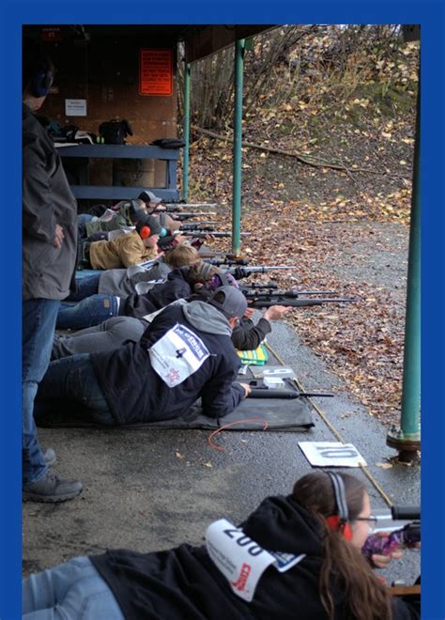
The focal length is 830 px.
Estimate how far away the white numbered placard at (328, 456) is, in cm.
448.6
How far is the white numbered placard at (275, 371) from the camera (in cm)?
588.7
